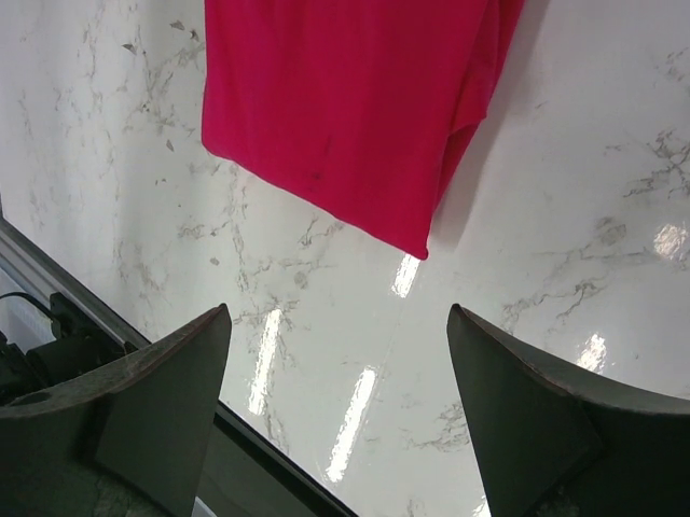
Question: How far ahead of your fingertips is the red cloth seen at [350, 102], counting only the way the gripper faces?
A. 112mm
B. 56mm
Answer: A. 112mm

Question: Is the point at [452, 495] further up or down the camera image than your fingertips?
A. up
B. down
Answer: B. down

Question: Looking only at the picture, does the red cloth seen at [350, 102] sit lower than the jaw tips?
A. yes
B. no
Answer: B. no

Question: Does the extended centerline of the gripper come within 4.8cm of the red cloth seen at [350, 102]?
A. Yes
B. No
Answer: A. Yes

